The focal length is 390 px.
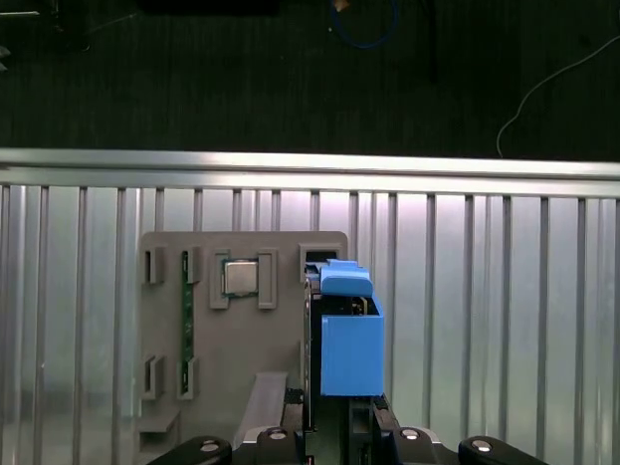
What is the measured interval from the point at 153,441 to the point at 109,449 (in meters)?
0.07

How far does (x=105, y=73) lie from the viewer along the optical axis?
1.22 m

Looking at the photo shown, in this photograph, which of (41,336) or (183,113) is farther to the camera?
(183,113)

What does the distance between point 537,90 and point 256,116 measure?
2.929 feet

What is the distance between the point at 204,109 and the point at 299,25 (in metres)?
0.39

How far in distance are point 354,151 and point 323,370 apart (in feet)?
3.75

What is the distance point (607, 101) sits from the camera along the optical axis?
48.91 inches

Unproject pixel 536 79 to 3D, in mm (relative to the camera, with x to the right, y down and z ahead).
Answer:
(719, -486, 1239)

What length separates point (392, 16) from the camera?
4.030 feet

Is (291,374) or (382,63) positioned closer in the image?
(291,374)

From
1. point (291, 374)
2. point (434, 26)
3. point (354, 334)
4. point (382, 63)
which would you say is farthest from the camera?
point (382, 63)

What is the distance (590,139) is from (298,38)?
0.98 meters

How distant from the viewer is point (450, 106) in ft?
4.03

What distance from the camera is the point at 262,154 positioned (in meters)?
0.40

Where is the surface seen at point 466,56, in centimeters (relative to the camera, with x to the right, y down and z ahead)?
(49.2, -55.4, 123.4)

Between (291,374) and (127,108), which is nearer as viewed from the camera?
(291,374)

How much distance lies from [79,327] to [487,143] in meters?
1.21

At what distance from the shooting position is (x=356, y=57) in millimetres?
1223

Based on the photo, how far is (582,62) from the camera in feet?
4.08

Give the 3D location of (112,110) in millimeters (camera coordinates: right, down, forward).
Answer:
(-608, -377, 1211)

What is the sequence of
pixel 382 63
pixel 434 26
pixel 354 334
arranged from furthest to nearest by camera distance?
pixel 382 63, pixel 434 26, pixel 354 334

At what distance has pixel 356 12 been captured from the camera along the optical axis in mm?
1225

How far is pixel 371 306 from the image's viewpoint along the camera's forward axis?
0.436 feet
